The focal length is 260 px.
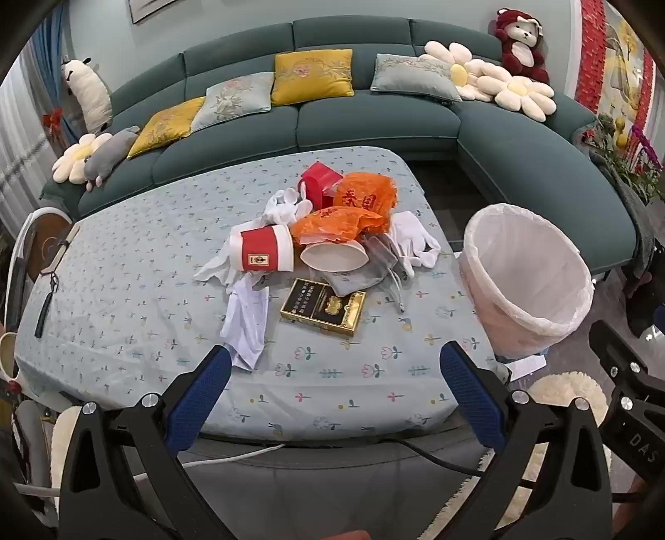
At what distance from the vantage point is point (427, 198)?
1.122m

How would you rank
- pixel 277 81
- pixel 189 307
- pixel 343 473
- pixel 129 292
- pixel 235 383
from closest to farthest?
pixel 343 473 < pixel 235 383 < pixel 189 307 < pixel 129 292 < pixel 277 81

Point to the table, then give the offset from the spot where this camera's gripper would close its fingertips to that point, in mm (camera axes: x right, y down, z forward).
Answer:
(124,290), offset (-389, 4, 230)

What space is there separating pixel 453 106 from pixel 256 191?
1.059 m

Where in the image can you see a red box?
(319, 182)

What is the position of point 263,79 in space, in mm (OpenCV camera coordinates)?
(-364, -993, 1022)

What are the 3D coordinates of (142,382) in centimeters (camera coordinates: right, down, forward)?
(-26.5, 15.5, 25.6)

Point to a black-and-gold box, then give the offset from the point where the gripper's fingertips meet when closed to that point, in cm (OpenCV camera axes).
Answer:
(323, 306), offset (-1.1, 0.8, 17.1)

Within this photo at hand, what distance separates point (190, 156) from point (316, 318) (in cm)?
100.0

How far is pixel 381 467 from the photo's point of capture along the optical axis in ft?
0.620

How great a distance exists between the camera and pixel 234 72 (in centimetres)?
107.2

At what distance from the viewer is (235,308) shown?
27.2 centimetres

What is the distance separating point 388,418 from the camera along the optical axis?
22.6cm

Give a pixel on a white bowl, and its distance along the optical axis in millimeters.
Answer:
(335, 257), 331 millimeters

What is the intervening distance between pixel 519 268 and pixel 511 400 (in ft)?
1.612

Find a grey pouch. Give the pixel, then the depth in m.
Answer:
[358,276], 0.328 m

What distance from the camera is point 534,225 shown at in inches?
14.15

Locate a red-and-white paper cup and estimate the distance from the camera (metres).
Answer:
(262, 251), 0.326 metres

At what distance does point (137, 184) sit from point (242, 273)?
41.88 inches

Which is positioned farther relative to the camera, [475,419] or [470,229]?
[470,229]

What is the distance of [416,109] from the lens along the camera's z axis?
34.75 inches

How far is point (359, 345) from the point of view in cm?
27.9

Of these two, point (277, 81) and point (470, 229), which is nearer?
point (470, 229)
